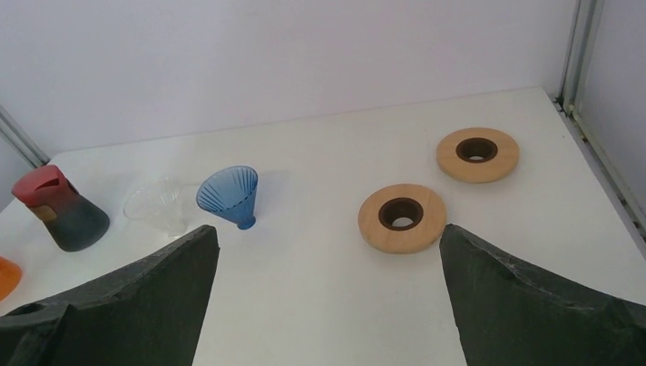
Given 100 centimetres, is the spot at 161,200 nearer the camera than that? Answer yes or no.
Yes.
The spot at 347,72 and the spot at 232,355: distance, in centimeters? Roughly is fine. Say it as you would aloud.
Fifty-two centimetres.
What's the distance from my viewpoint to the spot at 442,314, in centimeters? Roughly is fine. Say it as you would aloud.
Forty-four centimetres.
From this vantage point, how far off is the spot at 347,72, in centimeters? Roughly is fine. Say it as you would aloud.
Seventy-four centimetres.
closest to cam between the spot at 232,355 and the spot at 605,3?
The spot at 232,355.
